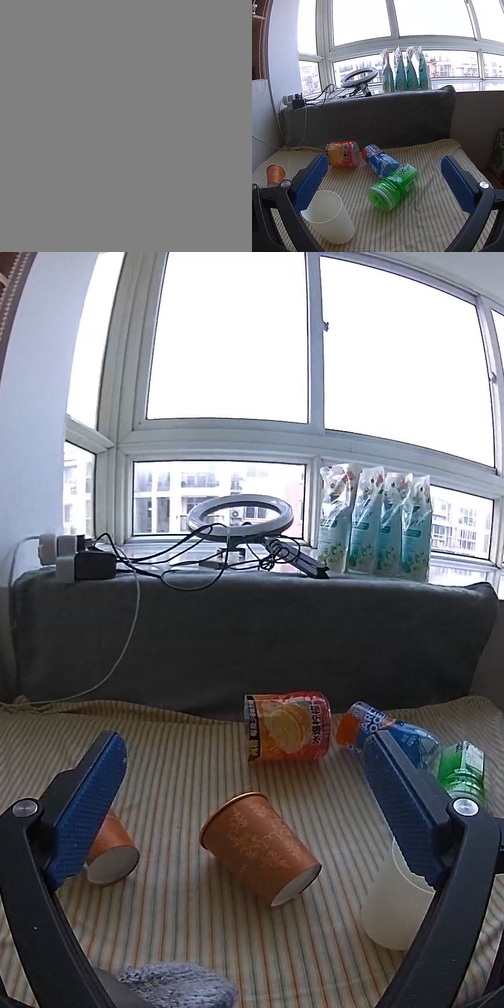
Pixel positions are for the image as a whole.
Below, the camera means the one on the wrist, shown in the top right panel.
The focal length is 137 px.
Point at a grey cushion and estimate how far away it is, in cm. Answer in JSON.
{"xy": [369, 119], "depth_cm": 51.6}
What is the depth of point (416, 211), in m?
0.223
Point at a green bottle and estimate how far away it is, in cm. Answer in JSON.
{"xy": [394, 186], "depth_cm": 24.0}
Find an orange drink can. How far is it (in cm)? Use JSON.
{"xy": [344, 154], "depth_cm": 37.4}
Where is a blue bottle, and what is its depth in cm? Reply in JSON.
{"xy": [380, 160], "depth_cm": 33.0}
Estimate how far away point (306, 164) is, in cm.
43.0
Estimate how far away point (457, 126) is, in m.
0.504
